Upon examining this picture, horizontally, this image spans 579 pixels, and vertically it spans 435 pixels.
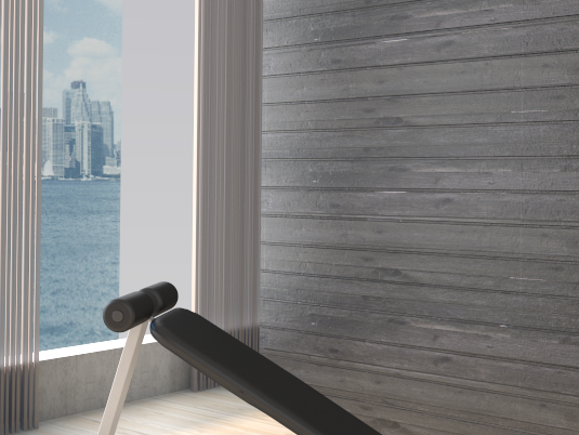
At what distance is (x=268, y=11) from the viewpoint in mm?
4321

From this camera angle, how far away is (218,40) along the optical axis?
481cm

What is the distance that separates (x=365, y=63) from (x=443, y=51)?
0.37 m

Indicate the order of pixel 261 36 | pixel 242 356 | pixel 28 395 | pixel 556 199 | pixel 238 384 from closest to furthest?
pixel 238 384, pixel 242 356, pixel 556 199, pixel 28 395, pixel 261 36

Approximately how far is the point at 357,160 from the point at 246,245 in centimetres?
116

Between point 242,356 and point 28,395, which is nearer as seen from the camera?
point 242,356

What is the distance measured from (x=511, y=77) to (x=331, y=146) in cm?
86

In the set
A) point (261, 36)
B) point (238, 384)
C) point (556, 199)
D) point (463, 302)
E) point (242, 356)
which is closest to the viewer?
point (238, 384)

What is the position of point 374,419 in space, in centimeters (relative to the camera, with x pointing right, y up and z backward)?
(35, -83, -402)

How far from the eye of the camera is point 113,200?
3340 centimetres

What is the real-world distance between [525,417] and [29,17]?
2501 mm

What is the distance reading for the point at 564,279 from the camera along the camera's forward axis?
11.5 ft

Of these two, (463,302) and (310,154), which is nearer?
(463,302)

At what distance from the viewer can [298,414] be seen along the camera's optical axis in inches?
91.6

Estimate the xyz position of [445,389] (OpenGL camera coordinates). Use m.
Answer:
(0.61, -0.67, -3.81)

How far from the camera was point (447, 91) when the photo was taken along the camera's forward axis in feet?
12.4

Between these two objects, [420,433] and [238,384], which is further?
[420,433]

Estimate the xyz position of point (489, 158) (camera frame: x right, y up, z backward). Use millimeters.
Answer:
(760, 225, -3669)

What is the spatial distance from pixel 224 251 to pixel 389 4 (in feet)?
5.27

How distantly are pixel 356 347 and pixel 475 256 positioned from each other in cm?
68

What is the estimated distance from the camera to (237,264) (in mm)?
4952

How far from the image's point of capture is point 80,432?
3954 millimetres

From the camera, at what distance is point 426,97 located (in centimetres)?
382
